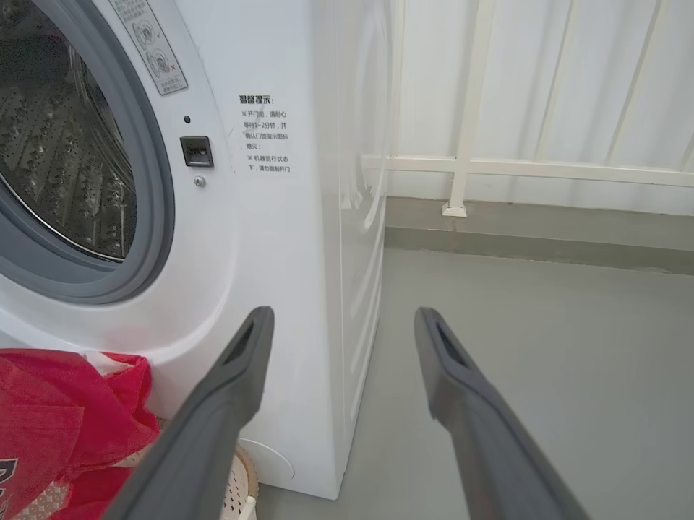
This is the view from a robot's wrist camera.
From where the picture was taken, the point at (356,245) is about 41.2 cm away.
Looking at the drum located at (50,159) and the point at (256,463), the one further back is the drum located at (50,159).
From the viewpoint of this photo, the point at (140,165) is 28.1 cm away.
The z-distance from the camera to the point at (210,429) is 6.7 cm.
The distance from the camera to the point at (656,401) comes out to 63.6 cm.
